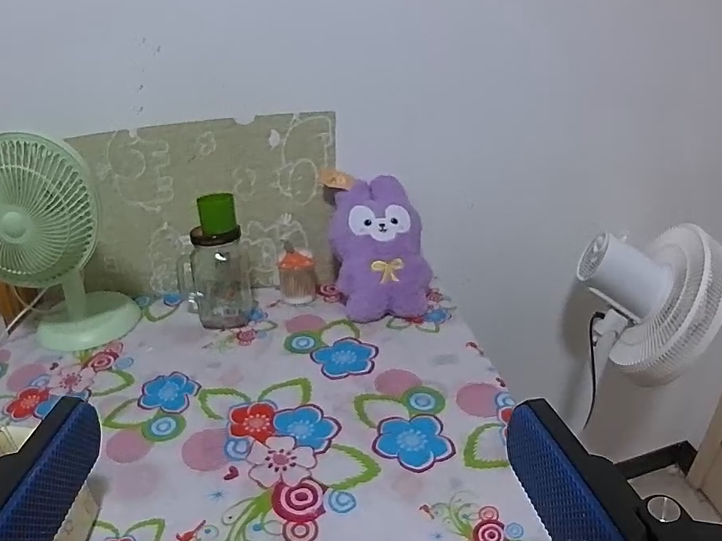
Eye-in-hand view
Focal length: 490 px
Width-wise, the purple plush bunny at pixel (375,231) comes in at 12.1cm.
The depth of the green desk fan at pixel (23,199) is 53.7cm.
